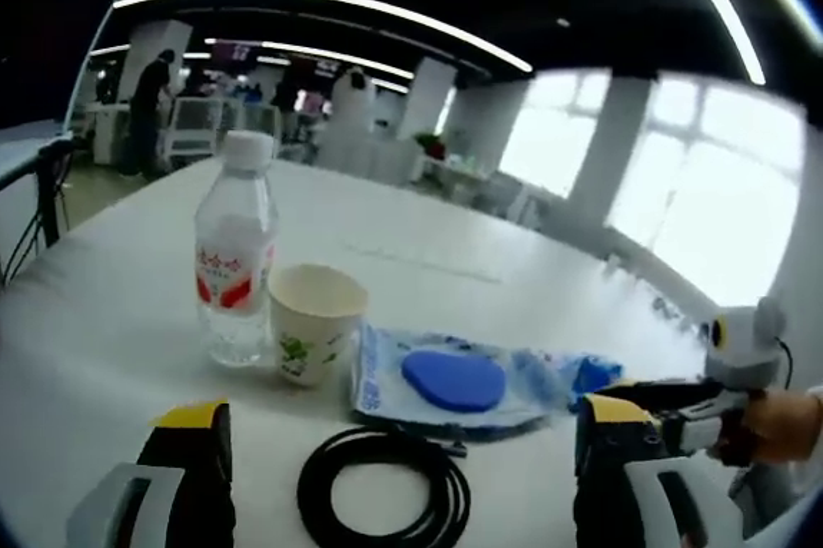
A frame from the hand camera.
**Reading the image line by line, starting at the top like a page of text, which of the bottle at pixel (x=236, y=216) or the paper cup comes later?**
The paper cup.

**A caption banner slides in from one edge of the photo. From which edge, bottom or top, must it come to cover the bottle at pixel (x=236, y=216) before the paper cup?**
Top.

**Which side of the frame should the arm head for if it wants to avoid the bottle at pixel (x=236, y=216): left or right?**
Right.

